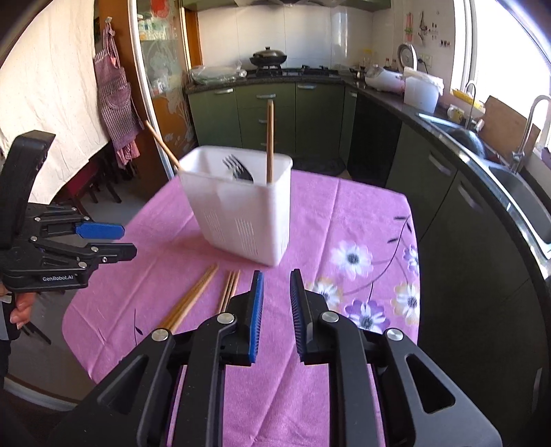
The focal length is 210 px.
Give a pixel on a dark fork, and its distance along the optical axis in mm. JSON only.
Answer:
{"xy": [239, 170], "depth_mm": 276}

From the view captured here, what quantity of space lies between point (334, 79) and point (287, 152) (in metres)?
0.801

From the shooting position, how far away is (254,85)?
137.6 cm

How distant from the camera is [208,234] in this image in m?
0.329

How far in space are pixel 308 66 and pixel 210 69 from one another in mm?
866

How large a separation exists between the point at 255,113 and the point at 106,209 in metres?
1.680

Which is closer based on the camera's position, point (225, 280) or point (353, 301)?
point (353, 301)

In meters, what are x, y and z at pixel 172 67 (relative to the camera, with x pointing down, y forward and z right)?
(-1.197, 1.114, -0.761)

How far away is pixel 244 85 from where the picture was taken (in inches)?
54.04

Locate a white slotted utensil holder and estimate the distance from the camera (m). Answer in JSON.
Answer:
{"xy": [241, 210], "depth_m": 0.246}

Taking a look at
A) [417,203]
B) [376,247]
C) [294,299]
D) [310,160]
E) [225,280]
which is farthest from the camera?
[310,160]

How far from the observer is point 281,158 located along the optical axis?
24.2cm

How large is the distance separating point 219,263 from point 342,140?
172.5 centimetres

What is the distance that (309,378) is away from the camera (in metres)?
0.207

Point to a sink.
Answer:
[517, 179]

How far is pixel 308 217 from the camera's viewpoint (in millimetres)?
393

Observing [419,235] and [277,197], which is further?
[419,235]

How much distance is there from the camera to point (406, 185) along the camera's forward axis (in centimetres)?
79.9

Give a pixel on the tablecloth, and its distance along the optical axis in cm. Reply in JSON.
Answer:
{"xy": [344, 224], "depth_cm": 37.7}

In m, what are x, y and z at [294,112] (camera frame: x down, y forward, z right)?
(-0.935, 1.552, 0.174)

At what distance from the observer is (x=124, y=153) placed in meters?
1.084
